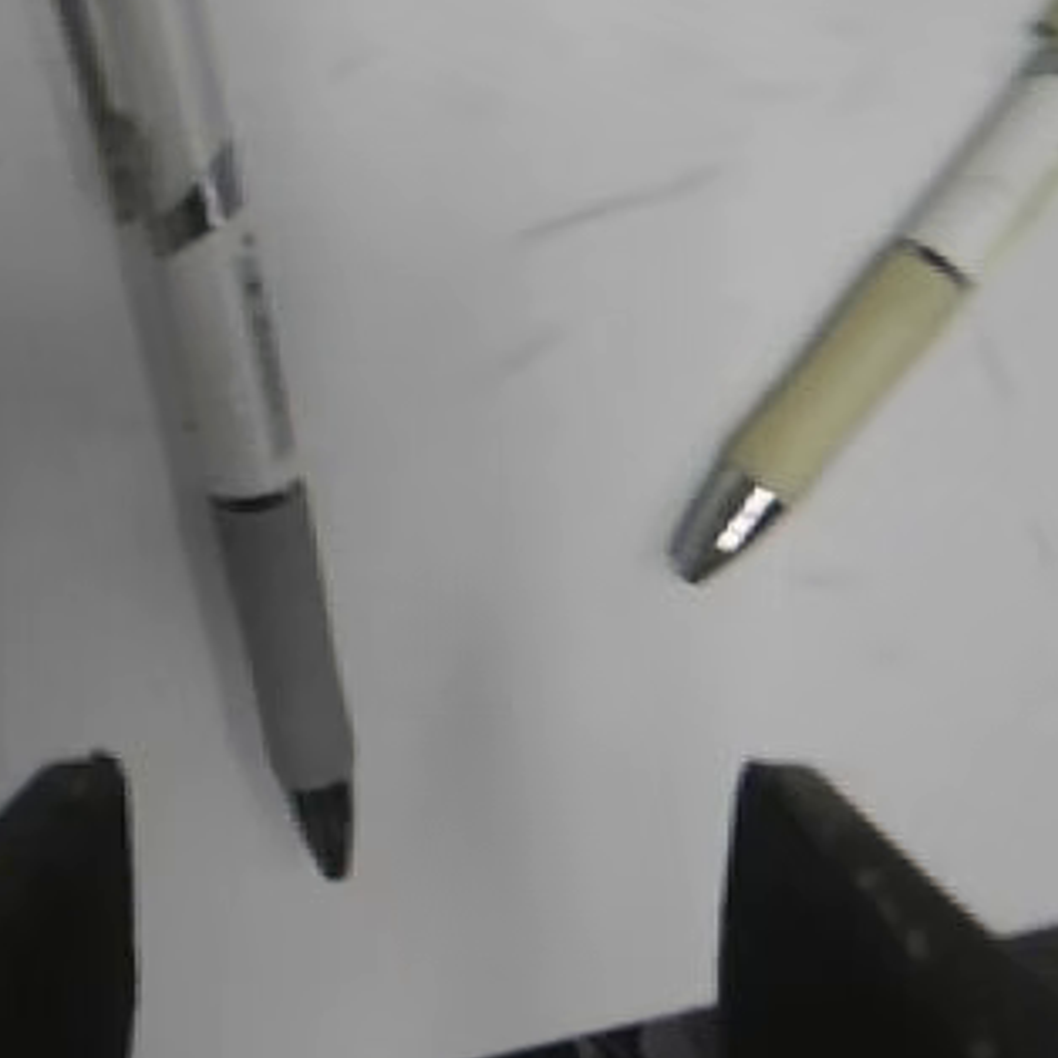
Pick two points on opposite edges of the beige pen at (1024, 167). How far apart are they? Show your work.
Actual size ≈ 1.5 cm
Edge pixels: (971, 128), (1055, 190)
Size in pixels = √((1055 - 971)² + (190 - 128)²) = 104 px
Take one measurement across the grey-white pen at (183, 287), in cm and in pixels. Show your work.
Actual size ≈ 1.5 cm
Edge pixels: (132, 300), (257, 270)
Size in pixels = √((257 - 132)² + (300 - 270)²) = 129 px
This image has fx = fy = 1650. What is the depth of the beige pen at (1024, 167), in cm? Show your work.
Distance from the camera = focal length · actual size / size in pixels = 1650 · 1.5 / 104 = 23.8 cm
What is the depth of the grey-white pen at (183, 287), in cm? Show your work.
Distance from the camera = focal length · actual size / size in pixels = 1650 · 1.5 / 129 = 19.2 cm
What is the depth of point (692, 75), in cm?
21.6
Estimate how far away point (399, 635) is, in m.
0.220
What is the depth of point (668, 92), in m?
0.216
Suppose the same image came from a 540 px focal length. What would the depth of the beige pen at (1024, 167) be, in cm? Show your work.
Distance from the camera = focal length · actual size / size in pixels = 540 · 1.5 / 104 = 7.8 cm
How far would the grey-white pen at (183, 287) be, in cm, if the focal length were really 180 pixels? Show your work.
Distance from the camera = focal length · actual size / size in pixels = 180 · 1.5 / 129 = 2.1 cm
